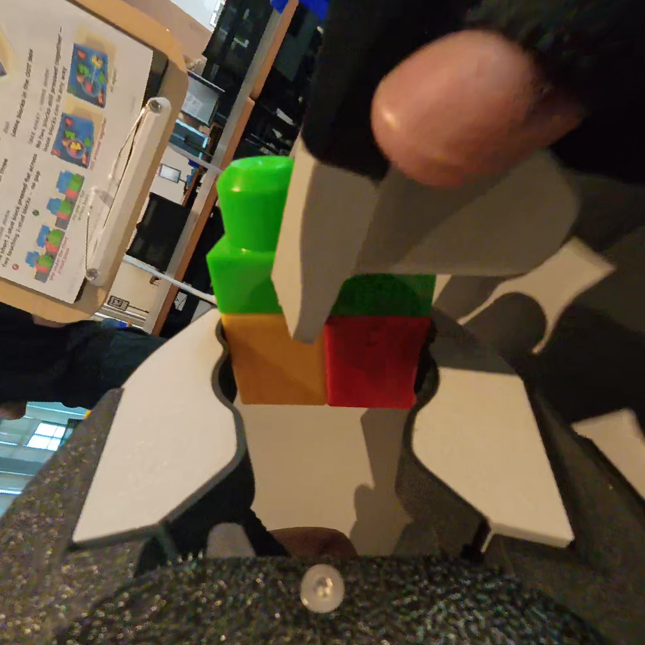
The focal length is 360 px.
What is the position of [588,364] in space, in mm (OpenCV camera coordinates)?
(79, 13, 106)

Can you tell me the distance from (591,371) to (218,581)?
0.111 metres

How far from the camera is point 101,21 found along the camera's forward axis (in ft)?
1.212

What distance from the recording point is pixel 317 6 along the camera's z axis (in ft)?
1.127

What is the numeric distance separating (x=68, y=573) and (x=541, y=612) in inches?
2.61

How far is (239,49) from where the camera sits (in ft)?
6.951

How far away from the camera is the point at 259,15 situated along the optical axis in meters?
2.022

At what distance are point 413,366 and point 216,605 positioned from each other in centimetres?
8.6

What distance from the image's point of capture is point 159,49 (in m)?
0.394

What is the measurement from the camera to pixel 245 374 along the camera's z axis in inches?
4.87

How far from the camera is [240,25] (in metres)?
2.060

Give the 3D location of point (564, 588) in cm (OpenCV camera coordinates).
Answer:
(3.5, 3.9, 5.0)

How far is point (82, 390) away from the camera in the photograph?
1254 millimetres

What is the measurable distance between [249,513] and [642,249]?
0.455ft

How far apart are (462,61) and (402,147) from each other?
12 millimetres

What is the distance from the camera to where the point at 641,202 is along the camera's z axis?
0.366 ft

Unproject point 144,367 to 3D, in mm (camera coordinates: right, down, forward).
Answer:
(-47, 12, 95)
